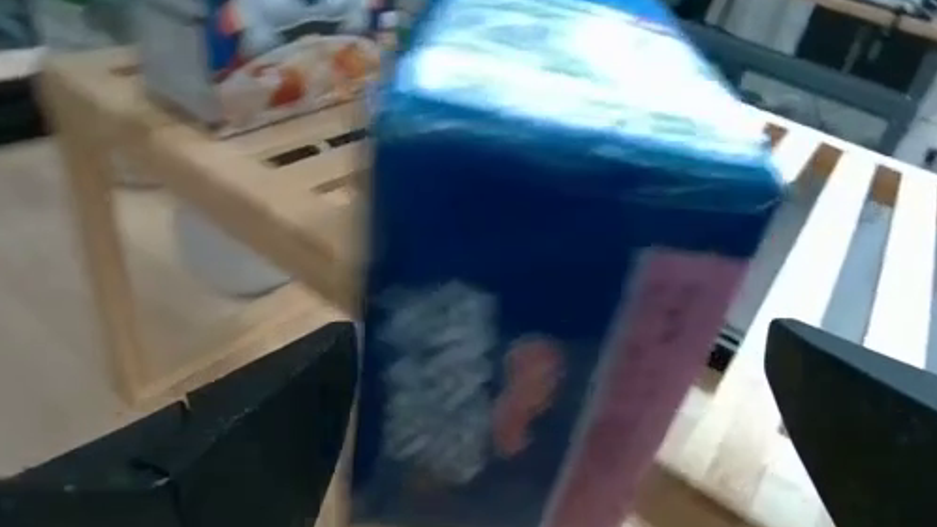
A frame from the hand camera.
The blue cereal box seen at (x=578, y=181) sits 55 millimeters from the gripper's fingertips.
